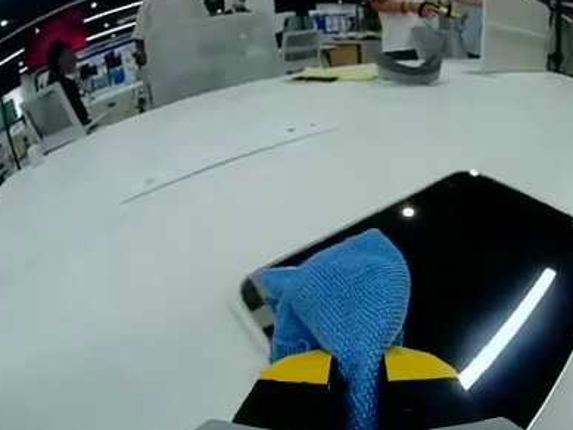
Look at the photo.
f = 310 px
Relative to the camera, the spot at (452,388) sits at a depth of 0.066 meters.
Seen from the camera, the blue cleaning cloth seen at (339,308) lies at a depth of 0.114 meters.
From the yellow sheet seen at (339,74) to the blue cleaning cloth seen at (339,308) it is 0.829 meters.
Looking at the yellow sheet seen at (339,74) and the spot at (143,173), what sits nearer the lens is the spot at (143,173).
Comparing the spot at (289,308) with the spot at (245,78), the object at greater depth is the spot at (245,78).
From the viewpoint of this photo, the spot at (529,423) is 0.076 meters away.
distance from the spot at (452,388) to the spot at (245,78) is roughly 1.046 meters
